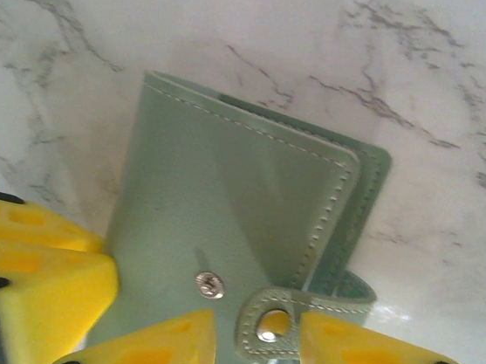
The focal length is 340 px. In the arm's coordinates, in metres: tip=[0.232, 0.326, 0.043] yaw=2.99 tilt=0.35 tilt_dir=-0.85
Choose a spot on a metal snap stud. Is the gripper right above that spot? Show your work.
Metal snap stud: at (209, 285)
Going straight down, the gripper lands at: (257, 328)
Gap right in the picture ≈ -0.015 m
Gap up in the picture ≈ 0.009 m
Picture right, in the arm's axes = (cos(yaw), sin(yaw)) = (cos(2.99), sin(2.99)) = (-0.989, 0.151)
Picture up, in the arm's axes = (-sin(yaw), cos(yaw)) = (-0.151, -0.989)
Move = gap right × picture right + gap up × picture up = -0.015 × (-0.989, 0.151) + 0.009 × (-0.151, -0.989) = (0.013, -0.011) m
New position = tip + move = (0.232, 0.326) + (0.013, -0.011) = (0.245, 0.315) m
Distance to move = √(0.013² + (-0.011)²) = 0.017 m
Lined up (within 0.02 m)? 0.017 < 0.02, so yes
